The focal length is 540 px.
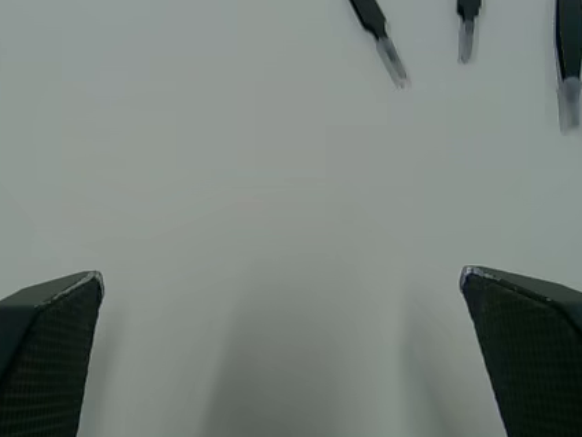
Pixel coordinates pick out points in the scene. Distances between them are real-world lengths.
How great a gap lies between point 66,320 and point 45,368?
11 mm

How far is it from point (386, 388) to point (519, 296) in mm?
50

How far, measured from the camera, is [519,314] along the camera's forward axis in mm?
86

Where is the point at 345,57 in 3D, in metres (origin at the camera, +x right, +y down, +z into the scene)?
(0.020, -0.062, 0.213)

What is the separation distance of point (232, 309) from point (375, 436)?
0.045 meters

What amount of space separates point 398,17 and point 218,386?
0.574 feet

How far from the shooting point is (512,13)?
23.5 centimetres

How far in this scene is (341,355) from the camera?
0.430ft

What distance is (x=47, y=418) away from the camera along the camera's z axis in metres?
0.071

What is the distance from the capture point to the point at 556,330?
0.250 ft

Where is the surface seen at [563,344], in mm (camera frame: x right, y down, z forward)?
(36, 17, 75)

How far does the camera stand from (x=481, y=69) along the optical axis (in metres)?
0.209

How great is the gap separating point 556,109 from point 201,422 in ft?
0.516

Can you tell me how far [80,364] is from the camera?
89mm

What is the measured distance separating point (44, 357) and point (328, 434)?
0.071 metres

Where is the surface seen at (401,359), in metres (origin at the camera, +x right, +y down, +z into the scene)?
(0.026, 0.034, 0.131)

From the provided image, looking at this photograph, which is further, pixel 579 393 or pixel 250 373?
pixel 250 373

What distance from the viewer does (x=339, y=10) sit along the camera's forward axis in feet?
0.774

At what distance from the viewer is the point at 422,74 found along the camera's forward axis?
0.206 m
